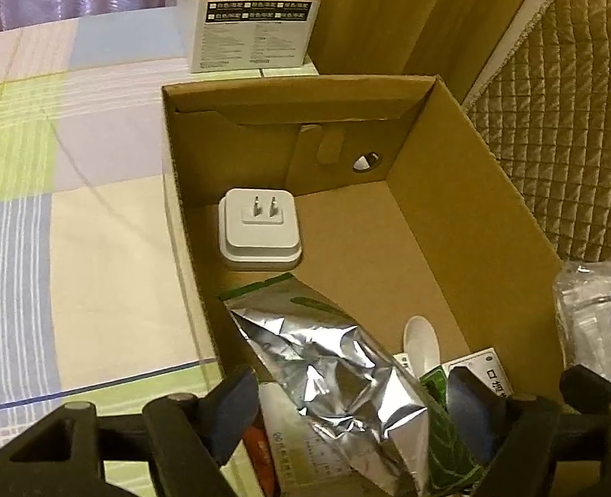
Along the camera's viewing axis, the point at (355, 387) is 10 in out.
Relative to the camera, the point at (215, 419) sits at a depth of 4 in.
The direct distance between the point at (58, 286) and the point at (580, 431) works out to 14 in.
